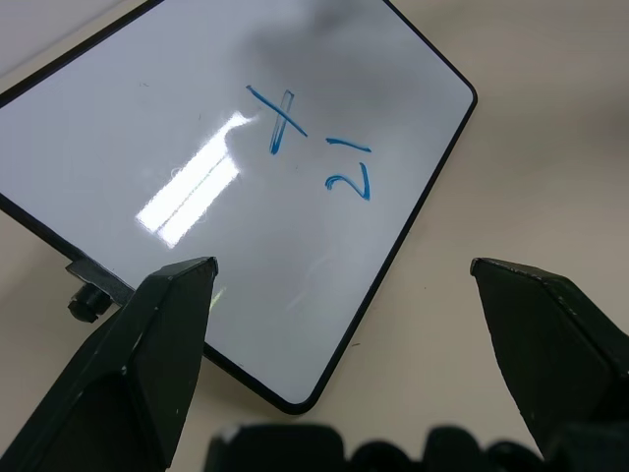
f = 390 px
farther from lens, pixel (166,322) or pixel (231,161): pixel (231,161)
